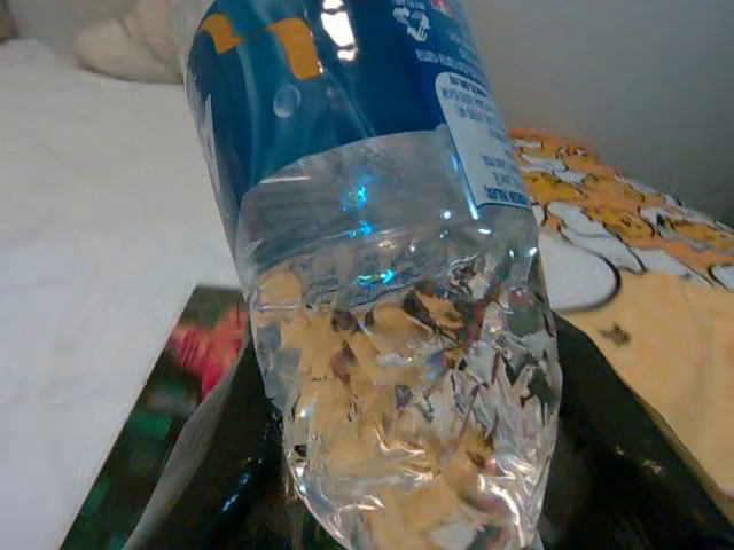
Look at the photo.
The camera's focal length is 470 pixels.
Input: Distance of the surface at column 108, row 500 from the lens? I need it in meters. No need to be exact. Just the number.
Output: 0.22
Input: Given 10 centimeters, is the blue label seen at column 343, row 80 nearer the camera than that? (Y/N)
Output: Y
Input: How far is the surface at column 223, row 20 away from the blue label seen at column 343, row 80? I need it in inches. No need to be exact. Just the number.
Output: 1
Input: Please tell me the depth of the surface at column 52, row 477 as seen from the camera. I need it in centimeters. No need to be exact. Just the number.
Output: 22
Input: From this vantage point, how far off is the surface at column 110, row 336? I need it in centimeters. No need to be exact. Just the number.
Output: 31
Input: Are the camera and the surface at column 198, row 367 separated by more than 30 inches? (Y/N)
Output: N
